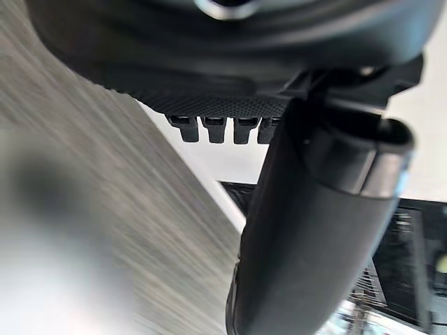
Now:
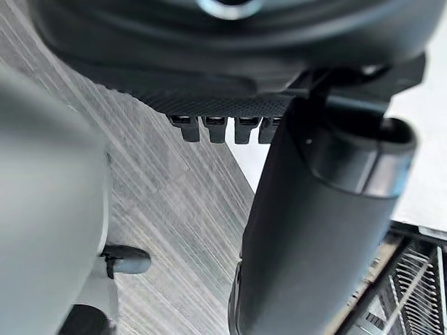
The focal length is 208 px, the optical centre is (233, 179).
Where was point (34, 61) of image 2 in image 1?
out of view
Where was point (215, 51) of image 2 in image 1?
on the gripper
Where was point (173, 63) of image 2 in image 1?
on the gripper
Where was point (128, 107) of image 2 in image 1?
[26, 105]
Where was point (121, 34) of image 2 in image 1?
on the gripper
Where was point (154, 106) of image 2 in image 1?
on the gripper
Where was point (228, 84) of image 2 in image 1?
on the gripper
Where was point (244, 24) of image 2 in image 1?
on the gripper
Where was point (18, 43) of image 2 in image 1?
out of view
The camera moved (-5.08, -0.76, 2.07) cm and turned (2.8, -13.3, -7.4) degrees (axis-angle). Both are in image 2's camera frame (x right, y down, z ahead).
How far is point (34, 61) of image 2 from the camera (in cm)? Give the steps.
Match in image 1: out of view, so can't triangulate
Estimated depth ≈ 45.4 cm
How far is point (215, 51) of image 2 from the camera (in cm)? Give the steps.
Match in image 1: it moves with the camera, so can't triangulate
Estimated depth ≈ 4.3 cm
